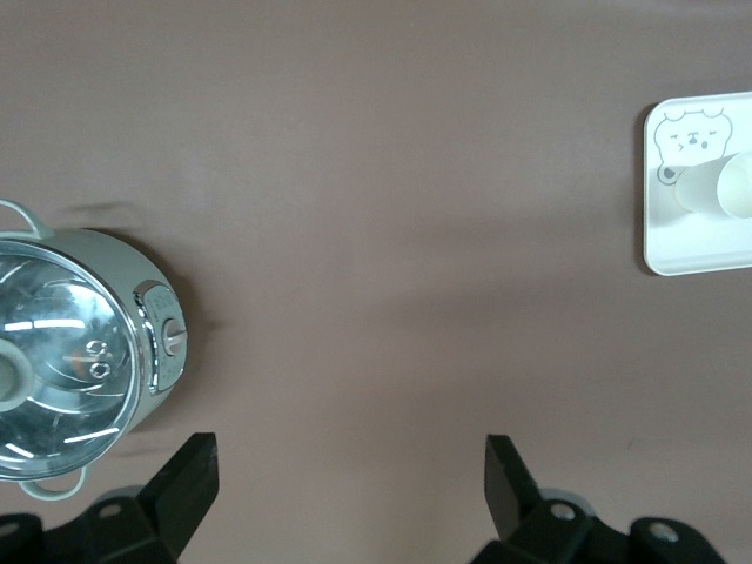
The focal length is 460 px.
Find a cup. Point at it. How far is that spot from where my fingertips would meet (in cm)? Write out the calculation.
Where the fingertips would meet: pixel (351, 459), depth ≈ 16.4 cm
Cup: pixel (713, 187), depth ≈ 50.9 cm
Forward = object depth - fingertip depth = 50.9 - 16.4 = 34.5 cm
Right of the fingertips ≈ 38.7 cm
Down from the fingertips ≈ -17.5 cm
Straight-line distance = √(forward² + right² + down²) = √(34.5² + 38.7² + (-17.5)²) = 54.7 cm
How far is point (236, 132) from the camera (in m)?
0.54
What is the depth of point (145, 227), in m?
0.55
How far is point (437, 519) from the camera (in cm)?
64.2
